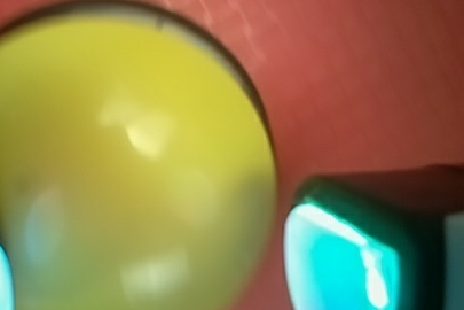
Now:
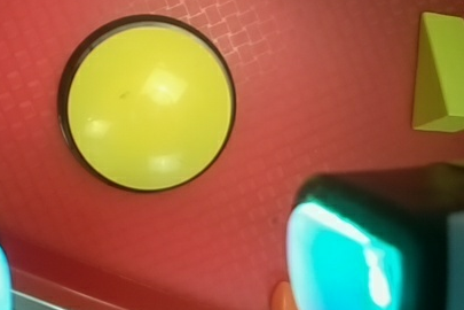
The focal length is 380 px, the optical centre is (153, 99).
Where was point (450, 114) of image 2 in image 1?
out of view
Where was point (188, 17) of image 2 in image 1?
[171, 6]
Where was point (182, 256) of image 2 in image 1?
out of view
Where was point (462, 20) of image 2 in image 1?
out of view
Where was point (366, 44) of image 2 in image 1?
out of view
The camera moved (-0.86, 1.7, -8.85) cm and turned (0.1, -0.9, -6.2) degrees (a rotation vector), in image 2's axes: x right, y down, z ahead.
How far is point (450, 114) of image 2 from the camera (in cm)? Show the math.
Match in image 1: out of view, so can't triangulate
Estimated depth ≈ 17.8 cm
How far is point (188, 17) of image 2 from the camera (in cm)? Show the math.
Match in image 1: (171, 6)
Lens distortion: small
Without the rotation = (171, 6) rotated by (-0.1, 0.9, 6.2) degrees = (187, 9)
Disparity in y = 9 - 17 = -8 px, too small to triangulate
Estimated depth ≈ 19.1 cm
